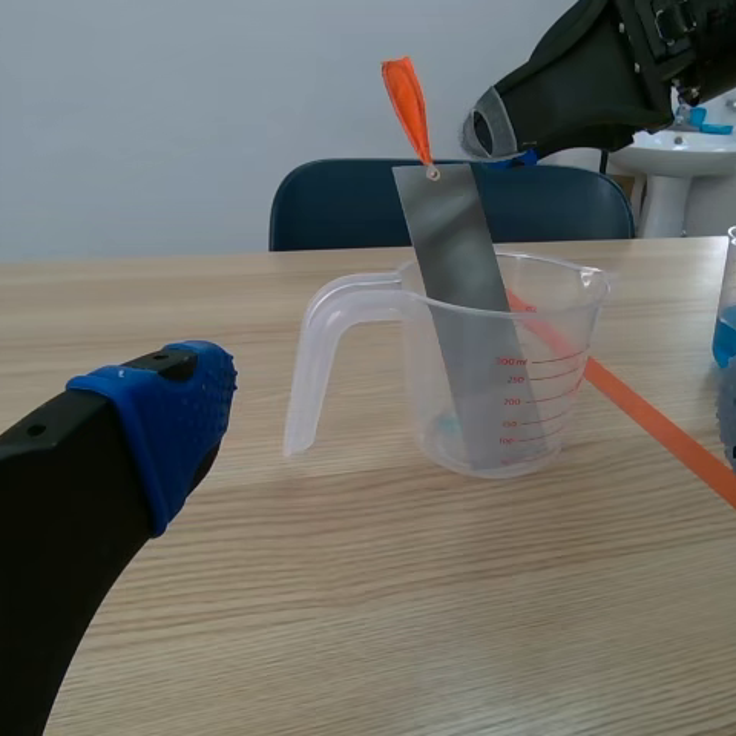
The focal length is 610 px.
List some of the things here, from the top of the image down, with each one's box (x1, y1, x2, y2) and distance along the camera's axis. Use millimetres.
- dark blue chair: [270, 159, 635, 251]; 710 mm
- gray metal strip: [394, 164, 544, 469]; 297 mm
- clear plastic measuring cup: [284, 253, 609, 478]; 249 mm

